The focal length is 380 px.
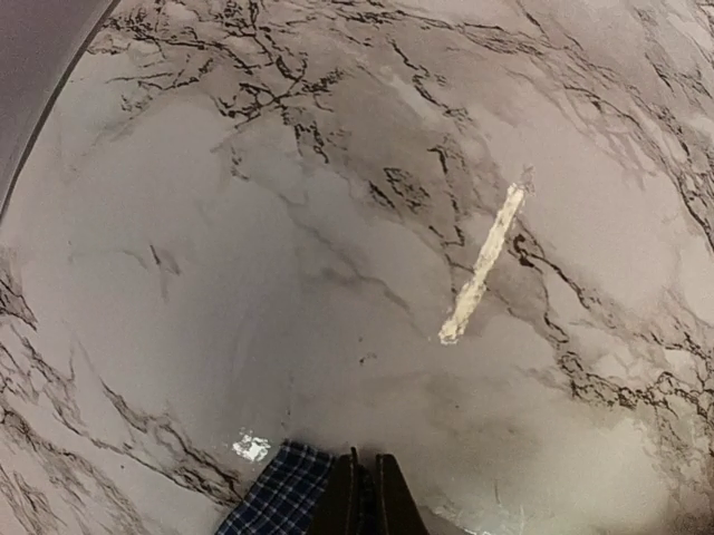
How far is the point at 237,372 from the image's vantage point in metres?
0.099

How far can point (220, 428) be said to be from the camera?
0.099 m

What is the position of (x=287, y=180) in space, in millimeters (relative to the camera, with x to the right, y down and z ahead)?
(-21, -26, 100)

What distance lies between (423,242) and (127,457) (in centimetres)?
11.9

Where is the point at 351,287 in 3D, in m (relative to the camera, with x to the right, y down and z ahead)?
(-0.003, 0.003, 0.098)

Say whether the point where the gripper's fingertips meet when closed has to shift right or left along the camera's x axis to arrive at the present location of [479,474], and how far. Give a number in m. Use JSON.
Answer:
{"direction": "right", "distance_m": 0.032}

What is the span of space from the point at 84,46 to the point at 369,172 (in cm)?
13.4

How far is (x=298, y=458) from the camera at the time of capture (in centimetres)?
9.7

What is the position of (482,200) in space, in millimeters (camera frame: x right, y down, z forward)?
(32, -20, 97)

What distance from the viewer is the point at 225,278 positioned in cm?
10.0

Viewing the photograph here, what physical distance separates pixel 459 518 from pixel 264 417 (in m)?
0.066

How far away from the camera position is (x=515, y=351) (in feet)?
0.315

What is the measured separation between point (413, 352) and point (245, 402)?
4.9 cm

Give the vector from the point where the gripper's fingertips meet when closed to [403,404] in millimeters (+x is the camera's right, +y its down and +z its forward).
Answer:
(9, -18, 4)

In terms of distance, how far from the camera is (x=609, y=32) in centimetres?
9.7

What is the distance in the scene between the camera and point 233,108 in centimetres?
10.1

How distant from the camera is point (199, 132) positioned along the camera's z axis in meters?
0.101

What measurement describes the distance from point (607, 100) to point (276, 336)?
12.7cm

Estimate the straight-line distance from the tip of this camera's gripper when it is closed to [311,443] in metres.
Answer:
0.017

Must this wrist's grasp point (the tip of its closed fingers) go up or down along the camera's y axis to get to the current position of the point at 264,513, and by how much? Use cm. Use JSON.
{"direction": "down", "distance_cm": 1.9}

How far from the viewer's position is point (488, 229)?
97 mm

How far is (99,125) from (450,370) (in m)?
0.140
